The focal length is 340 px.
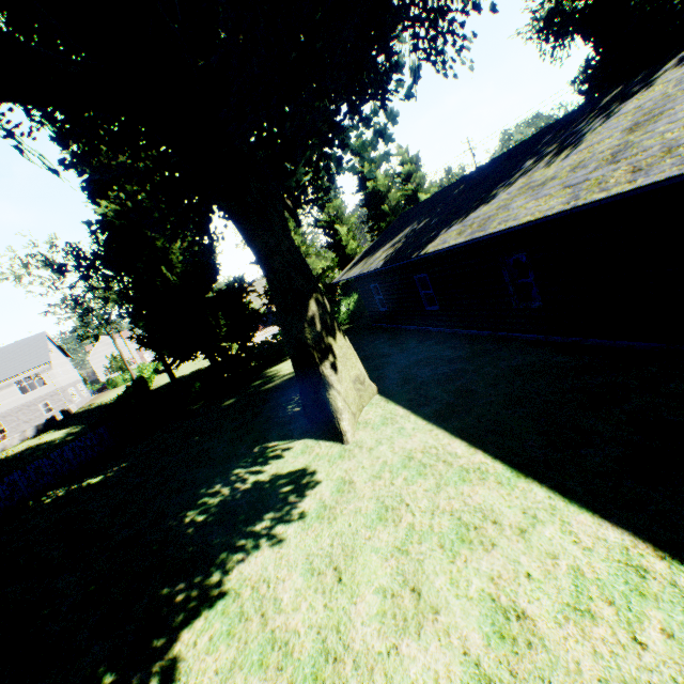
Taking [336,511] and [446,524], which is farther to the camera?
[336,511]

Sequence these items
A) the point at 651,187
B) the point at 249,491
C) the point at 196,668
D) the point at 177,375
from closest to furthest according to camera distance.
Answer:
1. the point at 196,668
2. the point at 651,187
3. the point at 249,491
4. the point at 177,375

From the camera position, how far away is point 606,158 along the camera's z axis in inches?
264

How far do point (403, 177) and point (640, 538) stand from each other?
33.5 m

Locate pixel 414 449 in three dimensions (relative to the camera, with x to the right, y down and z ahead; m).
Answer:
(1.60, 2.38, 7.57)

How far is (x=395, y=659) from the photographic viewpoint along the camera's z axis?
3895 mm

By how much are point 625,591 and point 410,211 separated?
19940mm

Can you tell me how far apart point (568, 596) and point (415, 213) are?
17964mm

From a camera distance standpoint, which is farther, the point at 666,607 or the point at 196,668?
the point at 196,668

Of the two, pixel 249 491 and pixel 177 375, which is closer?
pixel 249 491

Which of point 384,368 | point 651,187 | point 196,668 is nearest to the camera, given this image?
point 196,668

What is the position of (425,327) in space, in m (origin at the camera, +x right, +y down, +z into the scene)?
(3.89, -0.67, 15.84)

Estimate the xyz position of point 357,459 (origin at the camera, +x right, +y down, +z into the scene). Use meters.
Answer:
(0.37, 2.79, 8.14)

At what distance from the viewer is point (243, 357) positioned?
23.1 meters

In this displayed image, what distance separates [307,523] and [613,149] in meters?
9.59

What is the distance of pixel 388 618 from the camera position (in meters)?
4.36

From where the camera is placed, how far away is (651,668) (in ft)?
9.92

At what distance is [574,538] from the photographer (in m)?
4.35

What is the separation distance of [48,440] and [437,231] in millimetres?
34550

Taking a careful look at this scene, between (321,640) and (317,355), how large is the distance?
21.2ft

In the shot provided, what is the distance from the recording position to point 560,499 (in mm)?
4941

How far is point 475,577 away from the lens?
4398mm

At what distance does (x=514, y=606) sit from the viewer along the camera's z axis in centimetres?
391
